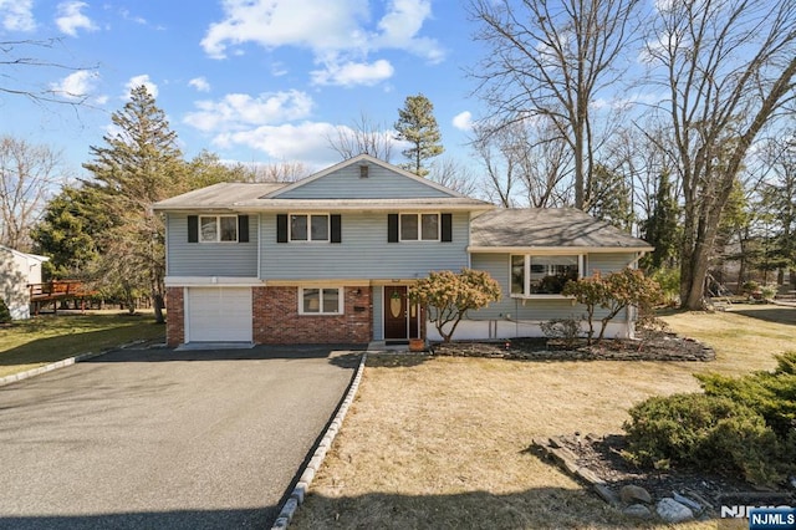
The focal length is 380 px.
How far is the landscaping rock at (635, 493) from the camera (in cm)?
400.0
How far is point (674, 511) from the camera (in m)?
3.750
